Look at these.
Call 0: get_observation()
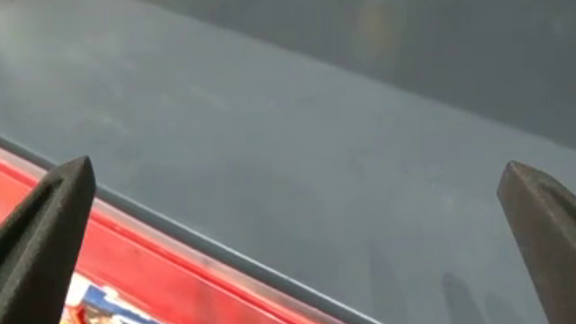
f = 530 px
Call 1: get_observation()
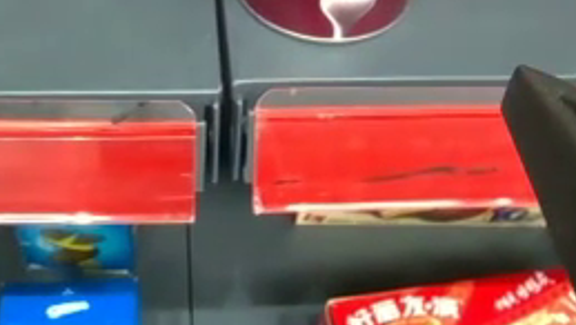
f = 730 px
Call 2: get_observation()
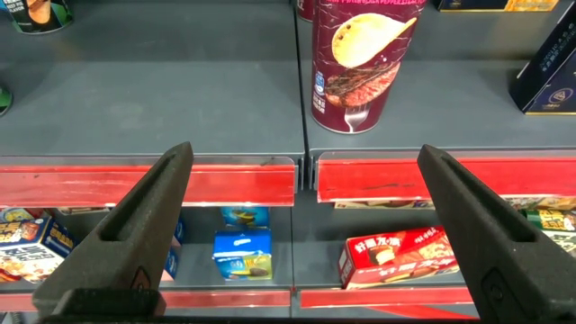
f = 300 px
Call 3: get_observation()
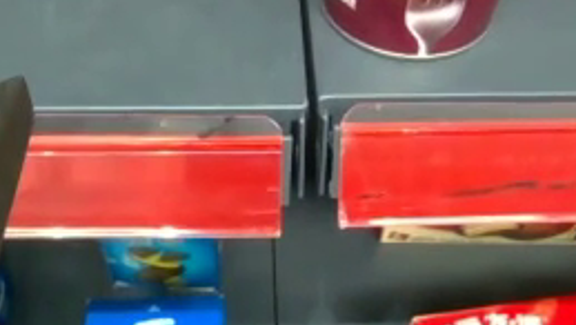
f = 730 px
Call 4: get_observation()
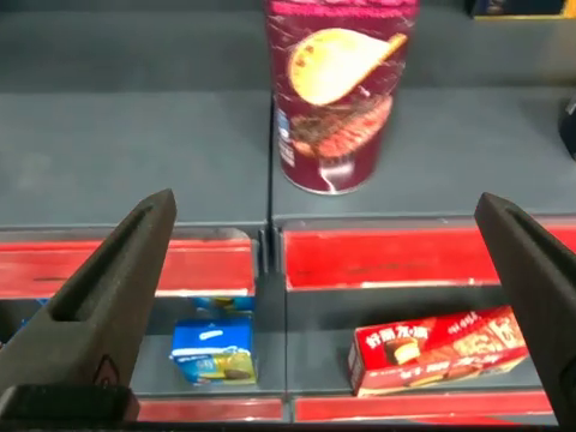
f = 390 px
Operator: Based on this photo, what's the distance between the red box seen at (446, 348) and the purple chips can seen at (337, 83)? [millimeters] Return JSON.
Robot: {"estimate_mm": 387}
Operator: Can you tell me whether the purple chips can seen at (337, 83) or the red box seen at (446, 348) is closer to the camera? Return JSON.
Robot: {"estimate": "purple chips can"}
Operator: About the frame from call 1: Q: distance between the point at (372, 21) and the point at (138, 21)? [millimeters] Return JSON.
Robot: {"estimate_mm": 81}
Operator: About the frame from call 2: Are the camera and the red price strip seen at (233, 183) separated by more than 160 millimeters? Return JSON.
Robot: {"estimate": true}
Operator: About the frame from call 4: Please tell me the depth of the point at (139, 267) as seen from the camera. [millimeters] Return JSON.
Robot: {"estimate_mm": 97}
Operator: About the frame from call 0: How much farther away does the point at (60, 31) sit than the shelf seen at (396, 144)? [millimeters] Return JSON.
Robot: {"estimate_mm": 44}
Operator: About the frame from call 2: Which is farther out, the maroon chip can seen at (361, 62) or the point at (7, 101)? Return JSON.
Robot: {"estimate": "point at (7, 101)"}
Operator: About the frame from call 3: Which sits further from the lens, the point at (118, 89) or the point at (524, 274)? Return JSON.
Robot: {"estimate": "point at (524, 274)"}
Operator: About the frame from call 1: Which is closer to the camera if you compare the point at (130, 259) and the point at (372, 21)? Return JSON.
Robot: {"estimate": "point at (372, 21)"}
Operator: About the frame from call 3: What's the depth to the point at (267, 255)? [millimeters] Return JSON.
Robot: {"estimate_mm": 632}
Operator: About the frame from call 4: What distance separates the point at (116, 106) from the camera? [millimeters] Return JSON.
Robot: {"estimate_mm": 309}
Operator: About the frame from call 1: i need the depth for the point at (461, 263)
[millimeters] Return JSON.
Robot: {"estimate_mm": 641}
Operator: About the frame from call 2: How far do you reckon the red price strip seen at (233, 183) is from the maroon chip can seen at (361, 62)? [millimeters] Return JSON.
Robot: {"estimate_mm": 136}
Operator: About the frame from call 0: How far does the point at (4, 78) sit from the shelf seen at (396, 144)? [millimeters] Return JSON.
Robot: {"estimate_mm": 231}
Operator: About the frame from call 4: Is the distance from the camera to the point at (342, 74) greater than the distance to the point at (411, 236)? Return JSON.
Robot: {"estimate": false}
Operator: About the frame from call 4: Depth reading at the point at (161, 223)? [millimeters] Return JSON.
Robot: {"estimate_mm": 114}
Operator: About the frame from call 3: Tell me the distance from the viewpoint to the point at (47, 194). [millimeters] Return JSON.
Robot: {"estimate_mm": 245}
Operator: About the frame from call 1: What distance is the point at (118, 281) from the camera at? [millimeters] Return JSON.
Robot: {"estimate_mm": 477}
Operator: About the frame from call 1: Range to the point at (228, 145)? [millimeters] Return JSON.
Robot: {"estimate_mm": 249}
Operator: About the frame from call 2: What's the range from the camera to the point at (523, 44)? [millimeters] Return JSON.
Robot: {"estimate_mm": 333}
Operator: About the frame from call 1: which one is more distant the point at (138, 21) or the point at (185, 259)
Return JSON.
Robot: {"estimate": "point at (185, 259)"}
